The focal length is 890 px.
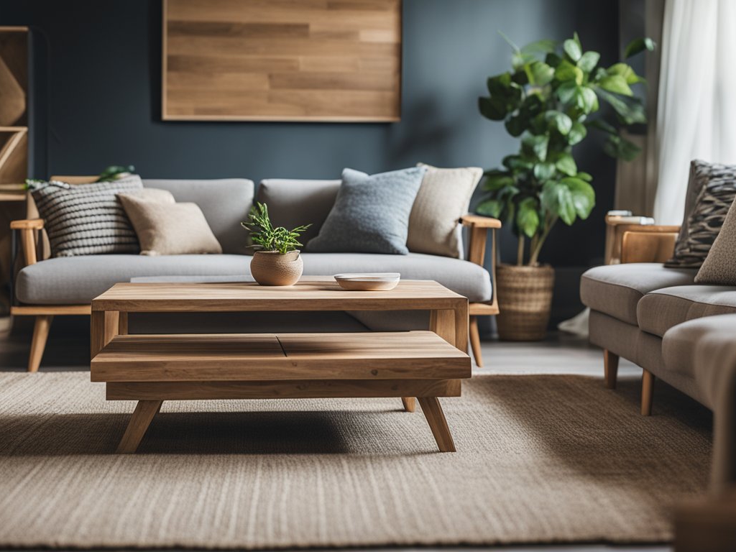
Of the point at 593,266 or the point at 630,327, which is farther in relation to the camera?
the point at 593,266

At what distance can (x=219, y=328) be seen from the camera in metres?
3.66

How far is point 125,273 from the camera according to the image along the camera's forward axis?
3.70 metres

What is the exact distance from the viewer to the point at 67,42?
5.05 meters

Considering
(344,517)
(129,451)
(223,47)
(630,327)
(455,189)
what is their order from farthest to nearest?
(223,47) > (455,189) > (630,327) > (129,451) > (344,517)

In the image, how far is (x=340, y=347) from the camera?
2.60m

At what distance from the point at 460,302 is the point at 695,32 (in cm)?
264

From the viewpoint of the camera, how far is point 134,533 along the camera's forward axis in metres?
1.79

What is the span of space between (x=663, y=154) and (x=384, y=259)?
5.98 ft

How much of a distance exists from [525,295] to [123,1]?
278cm

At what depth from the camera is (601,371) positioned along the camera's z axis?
12.5ft

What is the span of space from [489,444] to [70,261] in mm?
2074

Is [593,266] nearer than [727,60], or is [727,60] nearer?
[727,60]

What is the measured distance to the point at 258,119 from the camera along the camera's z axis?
5114mm

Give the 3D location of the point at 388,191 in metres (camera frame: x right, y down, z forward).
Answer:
(0.10, -0.40, 4.21)

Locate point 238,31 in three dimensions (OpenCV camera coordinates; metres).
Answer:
(-0.73, -1.38, 5.06)

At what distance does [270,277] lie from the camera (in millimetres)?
2891

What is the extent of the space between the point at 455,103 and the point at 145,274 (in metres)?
2.32

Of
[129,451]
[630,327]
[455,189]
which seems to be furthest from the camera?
[455,189]

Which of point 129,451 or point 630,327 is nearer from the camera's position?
point 129,451

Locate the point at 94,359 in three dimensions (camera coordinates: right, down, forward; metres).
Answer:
(-0.70, 0.22, 2.32)

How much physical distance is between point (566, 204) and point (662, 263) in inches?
40.8

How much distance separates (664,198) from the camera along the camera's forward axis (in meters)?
4.69
